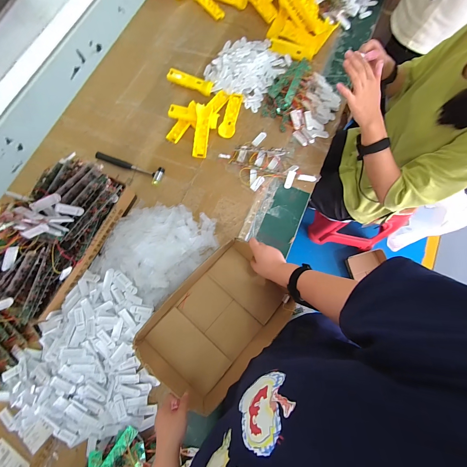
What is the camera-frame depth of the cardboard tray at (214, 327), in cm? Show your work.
Edge pixels: (251, 251), (143, 364)
Physical span across the view ≈ 39.9 cm
Span in pixels = √((251 - 143)² + (364 - 251)²) = 156 px
Focal length ≈ 240 px
Depth = focal length × physical span / span in pixels = 240 × 39.9 / 156 = 61.4 cm
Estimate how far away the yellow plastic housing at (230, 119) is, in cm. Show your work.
Edge pixels: (235, 94), (224, 138)
Physical span across the view ≈ 15.2 cm
Span in pixels = √((235 - 224)² + (138 - 94)²) = 45 px
Depth = focal length × physical span / span in pixels = 240 × 15.2 / 45 = 81.1 cm
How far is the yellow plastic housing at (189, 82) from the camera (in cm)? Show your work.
Edge pixels: (167, 73), (212, 90)
Physical span across the view ≈ 16.7 cm
Span in pixels = √((212 - 167)² + (90 - 73)²) = 48 px
Depth = focal length × physical span / span in pixels = 240 × 16.7 / 48 = 83.5 cm
